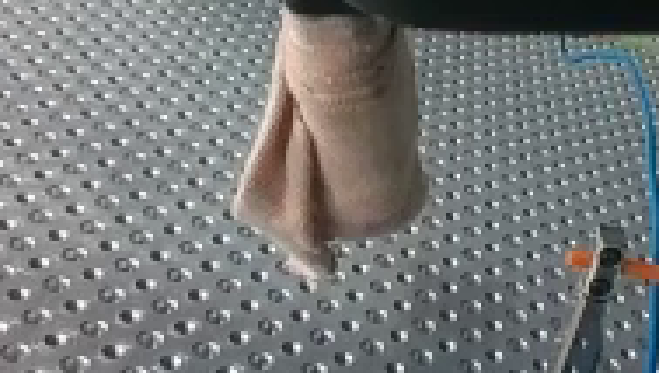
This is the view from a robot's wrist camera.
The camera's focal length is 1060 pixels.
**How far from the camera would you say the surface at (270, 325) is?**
Approximately 42.5 cm.

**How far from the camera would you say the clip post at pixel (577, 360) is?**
Approximately 20.6 cm.

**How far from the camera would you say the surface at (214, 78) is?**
Approximately 59.1 cm.

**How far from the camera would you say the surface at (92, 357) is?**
Approximately 39.1 cm.

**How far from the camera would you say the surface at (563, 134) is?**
Approximately 61.8 cm.

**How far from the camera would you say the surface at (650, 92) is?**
Approximately 70.3 cm.

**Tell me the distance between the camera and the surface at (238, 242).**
Approximately 46.5 cm.

